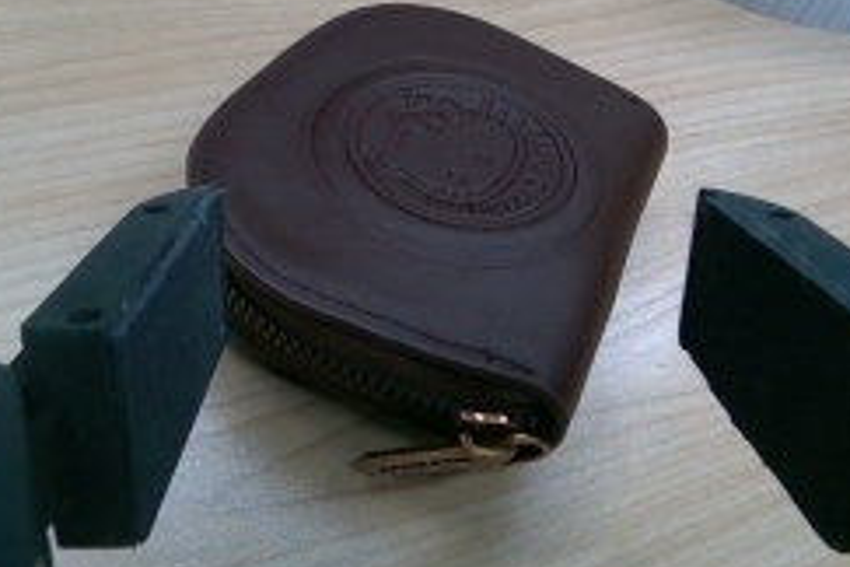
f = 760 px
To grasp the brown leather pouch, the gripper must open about 82 mm.
